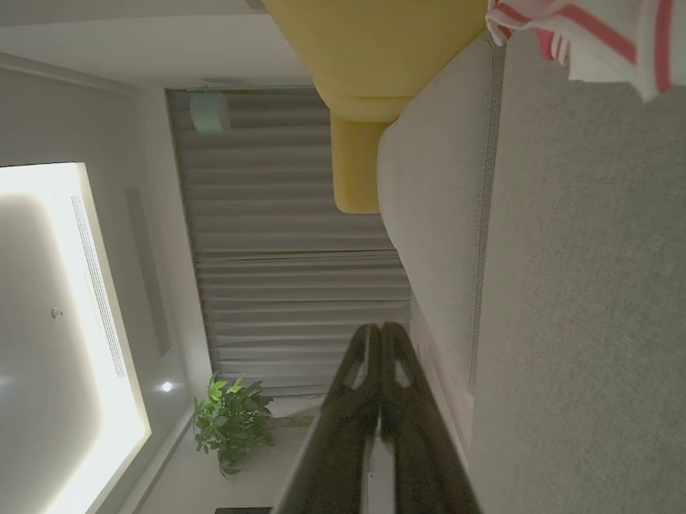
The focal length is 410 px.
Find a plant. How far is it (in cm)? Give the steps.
Position in the image: (230, 418)
Edge pixels: (194, 428), (266, 424)
Span in the image = √((266 - 194)² + (428 - 424)²) = 72 px
True span ≈ 57.9 cm
Distance from the camera = focal length × true span / span in the image = 410 × 57.9 / 72 = 329.7 cm
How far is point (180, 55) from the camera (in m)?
2.13
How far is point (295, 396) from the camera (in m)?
4.24
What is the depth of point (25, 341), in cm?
237.7
